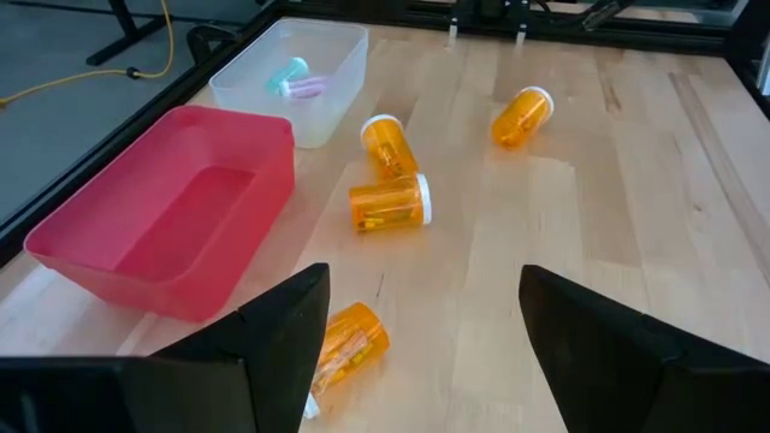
Operator: Keeping the yellow bottle seen at (525, 116) visible while masking the orange bottle seen at (383, 140), from which side of the image should a card slide in: right or left?
Robot: left
Operator: Panning a tight window horizontally from the orange bottle seen at (383, 140) toward the yellow bottle seen at (525, 116): is that a pan to the right or left?
Robot: right
